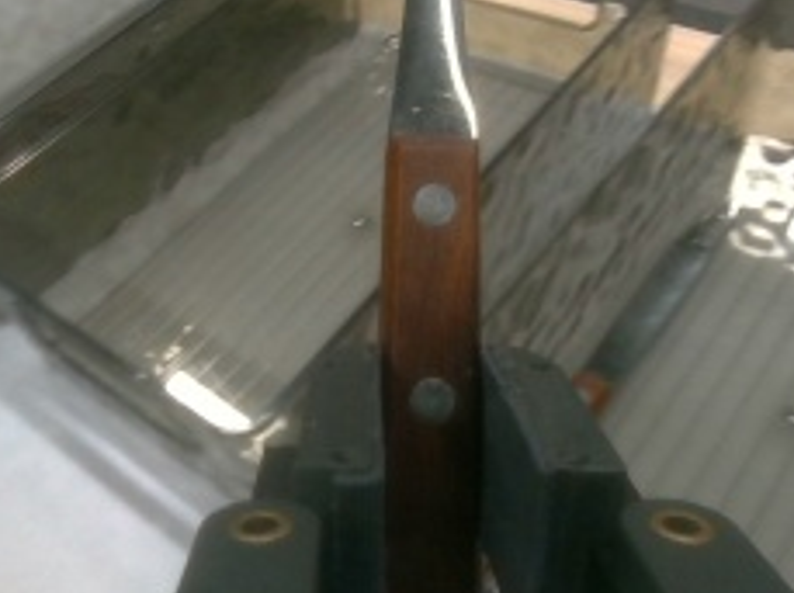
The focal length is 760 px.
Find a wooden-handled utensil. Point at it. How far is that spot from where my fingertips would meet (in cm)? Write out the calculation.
Where the fingertips would meet: pixel (422, 398), depth ≈ 11.2 cm
Wooden-handled utensil: pixel (431, 372), depth ≈ 8.6 cm
Forward = object depth − fingertip depth = 8.6 − 11.2 = -2.6 cm
Right of the fingertips ≈ -0.1 cm
Down from the fingertips ≈ -0.4 cm
Straight-line distance = √(forward² + right² + down²) = √((-2.6)² + (-0.1)² + (-0.4)²) = 2.6 cm
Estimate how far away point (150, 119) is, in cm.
30.8
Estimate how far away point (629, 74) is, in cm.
29.4
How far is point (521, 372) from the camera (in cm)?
8.6
